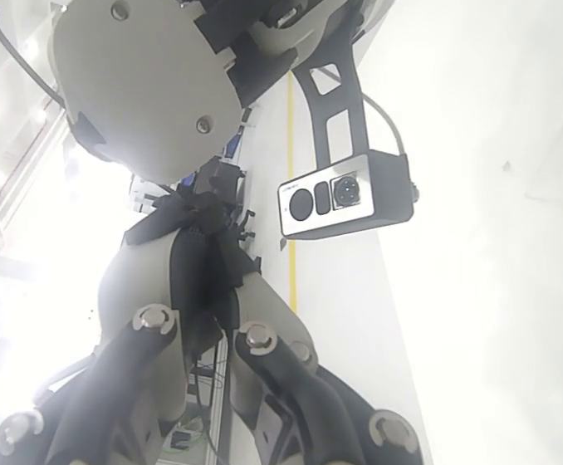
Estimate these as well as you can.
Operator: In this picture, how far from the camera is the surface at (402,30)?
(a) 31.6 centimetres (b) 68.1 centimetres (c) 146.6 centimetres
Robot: b
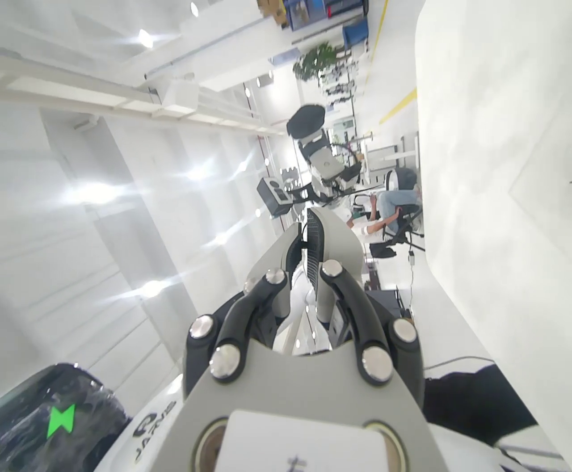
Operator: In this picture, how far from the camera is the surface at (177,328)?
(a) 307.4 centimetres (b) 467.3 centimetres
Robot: b
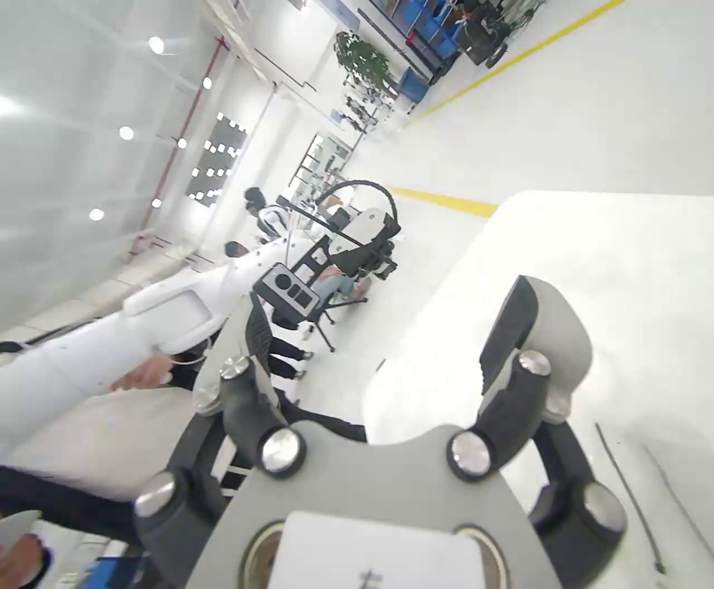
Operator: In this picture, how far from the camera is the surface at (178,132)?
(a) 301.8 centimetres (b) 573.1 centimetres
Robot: b
